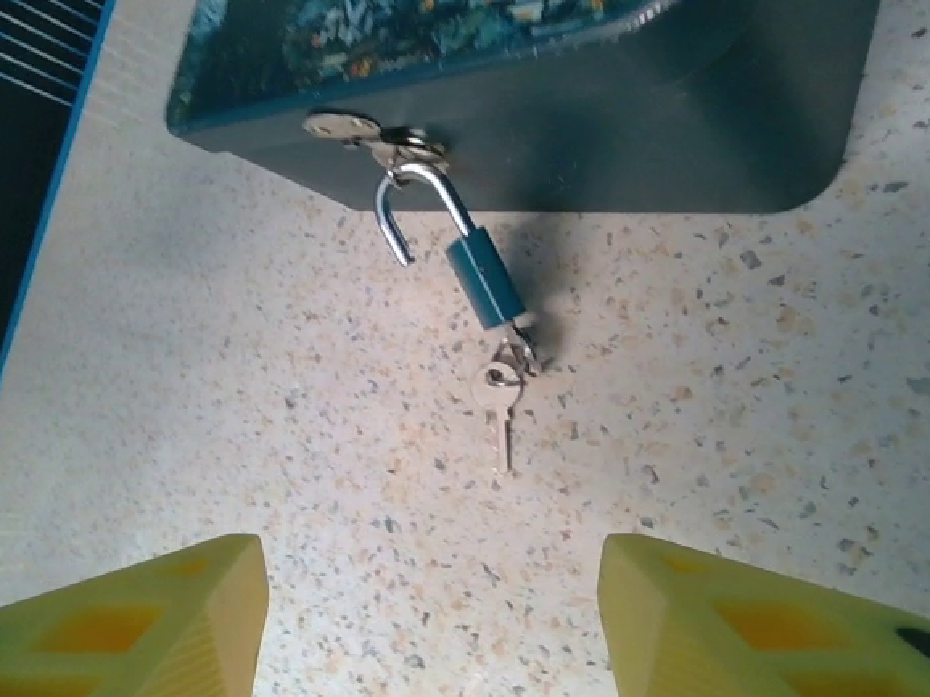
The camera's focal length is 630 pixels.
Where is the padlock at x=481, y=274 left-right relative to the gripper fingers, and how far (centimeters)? 1.3 centimeters to the right or so.
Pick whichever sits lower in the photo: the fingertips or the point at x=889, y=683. The point at x=889, y=683 is lower in the photo.
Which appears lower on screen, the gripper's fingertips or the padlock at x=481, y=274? The gripper's fingertips are lower in the shot.
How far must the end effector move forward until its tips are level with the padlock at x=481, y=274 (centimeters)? Something like 7.8 centimeters.
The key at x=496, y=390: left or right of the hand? Hmm, right.
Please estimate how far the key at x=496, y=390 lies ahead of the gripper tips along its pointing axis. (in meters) 0.081 meters along the approach axis.
